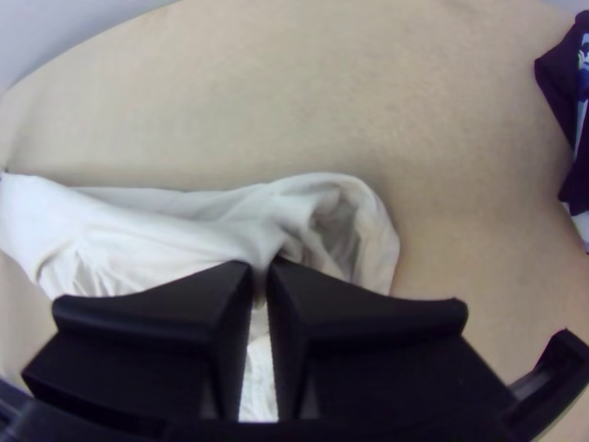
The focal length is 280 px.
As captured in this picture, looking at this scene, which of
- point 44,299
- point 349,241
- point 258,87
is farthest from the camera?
point 44,299

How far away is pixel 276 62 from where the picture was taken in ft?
0.600

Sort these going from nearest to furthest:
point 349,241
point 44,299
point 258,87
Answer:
point 349,241, point 258,87, point 44,299

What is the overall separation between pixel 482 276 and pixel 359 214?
3.80 inches

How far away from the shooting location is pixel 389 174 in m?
0.163

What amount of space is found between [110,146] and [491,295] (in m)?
0.329

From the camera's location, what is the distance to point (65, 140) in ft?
0.778

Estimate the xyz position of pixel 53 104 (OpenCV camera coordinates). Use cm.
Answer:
(-32.9, -15.2, 25.4)

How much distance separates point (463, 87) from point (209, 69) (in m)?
0.195

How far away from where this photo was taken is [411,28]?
0.530ft

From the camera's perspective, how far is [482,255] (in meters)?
0.148

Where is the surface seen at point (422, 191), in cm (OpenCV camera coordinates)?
(7.8, -1.6, 15.8)

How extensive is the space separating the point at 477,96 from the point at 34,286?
502 millimetres

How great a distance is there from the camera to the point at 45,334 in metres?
0.233

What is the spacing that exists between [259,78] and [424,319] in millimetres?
192

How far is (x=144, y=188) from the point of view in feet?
0.653

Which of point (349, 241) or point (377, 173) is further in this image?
point (377, 173)

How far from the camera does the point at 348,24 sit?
0.565ft

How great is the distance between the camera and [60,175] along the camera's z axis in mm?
234

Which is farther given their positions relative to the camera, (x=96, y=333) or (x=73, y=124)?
(x=73, y=124)

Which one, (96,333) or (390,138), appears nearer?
(96,333)

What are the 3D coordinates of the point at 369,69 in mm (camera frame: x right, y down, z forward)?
(54, -102, 168)

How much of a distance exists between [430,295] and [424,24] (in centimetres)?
19.3
